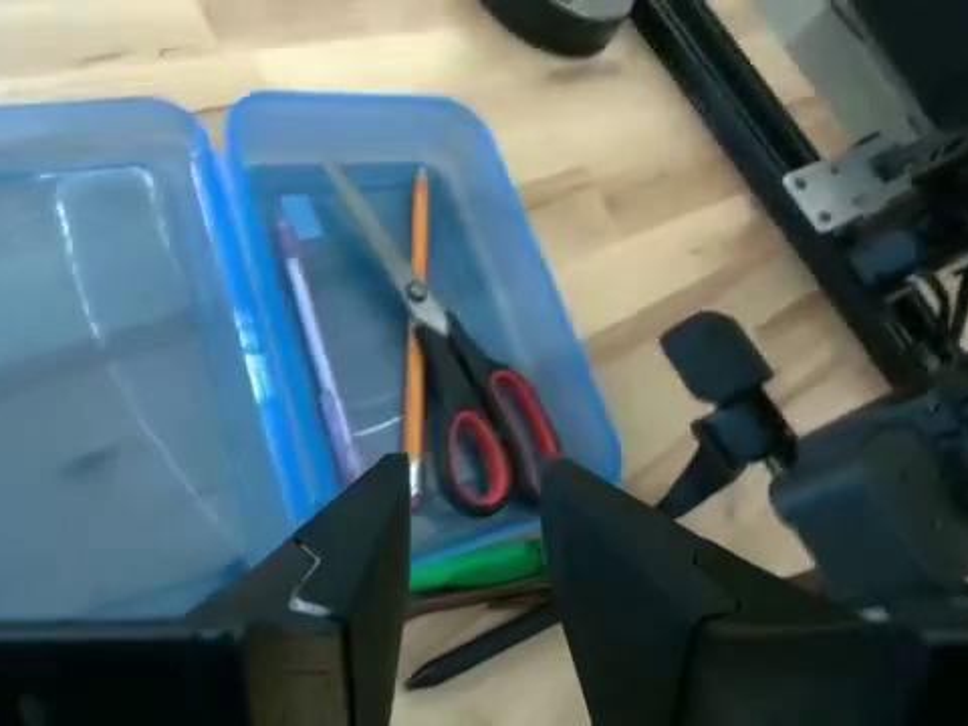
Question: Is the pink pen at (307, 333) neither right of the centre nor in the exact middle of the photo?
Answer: yes

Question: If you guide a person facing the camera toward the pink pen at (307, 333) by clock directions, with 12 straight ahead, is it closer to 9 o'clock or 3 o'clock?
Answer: 3 o'clock

